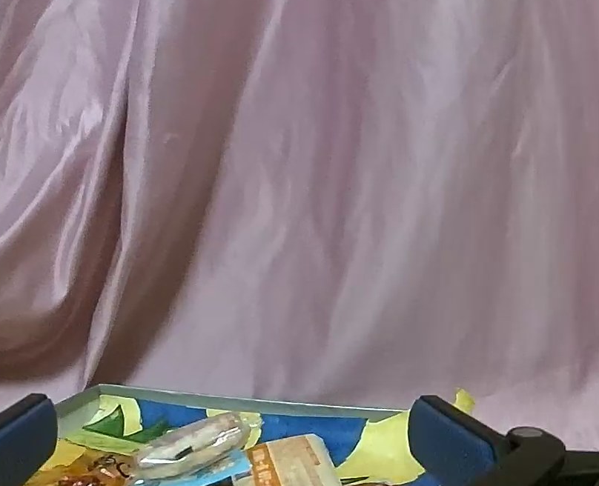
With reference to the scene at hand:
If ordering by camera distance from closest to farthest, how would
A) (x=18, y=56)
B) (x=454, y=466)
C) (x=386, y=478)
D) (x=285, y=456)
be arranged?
(x=454, y=466) < (x=285, y=456) < (x=386, y=478) < (x=18, y=56)

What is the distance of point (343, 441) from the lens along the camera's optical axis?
0.458 meters

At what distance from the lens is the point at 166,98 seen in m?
0.498

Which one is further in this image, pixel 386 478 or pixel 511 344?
pixel 511 344

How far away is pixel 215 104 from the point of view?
1.899 feet

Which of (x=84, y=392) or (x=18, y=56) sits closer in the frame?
(x=84, y=392)

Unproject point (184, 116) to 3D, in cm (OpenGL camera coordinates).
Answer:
(-11.0, 12.4, -51.7)

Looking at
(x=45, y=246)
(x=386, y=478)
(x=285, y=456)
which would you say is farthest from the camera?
(x=45, y=246)

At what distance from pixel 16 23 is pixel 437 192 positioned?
49.3 cm

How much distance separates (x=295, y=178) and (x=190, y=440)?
0.340 m

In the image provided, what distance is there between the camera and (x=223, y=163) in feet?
2.005

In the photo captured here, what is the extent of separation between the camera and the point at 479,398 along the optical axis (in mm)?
560

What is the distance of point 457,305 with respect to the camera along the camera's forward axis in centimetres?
53.8

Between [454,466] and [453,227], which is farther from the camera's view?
[453,227]

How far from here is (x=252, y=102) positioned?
23.88 inches

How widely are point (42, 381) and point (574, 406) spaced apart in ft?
1.913

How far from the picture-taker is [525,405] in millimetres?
555

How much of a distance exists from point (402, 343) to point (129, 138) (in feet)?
1.103

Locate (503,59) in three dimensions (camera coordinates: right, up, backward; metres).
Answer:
(0.201, 0.177, -0.485)

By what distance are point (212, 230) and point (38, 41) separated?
30.3cm

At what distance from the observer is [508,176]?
0.510 m

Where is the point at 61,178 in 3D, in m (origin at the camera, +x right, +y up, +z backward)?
(-0.228, 0.064, -0.492)

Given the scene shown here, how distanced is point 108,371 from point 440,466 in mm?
500
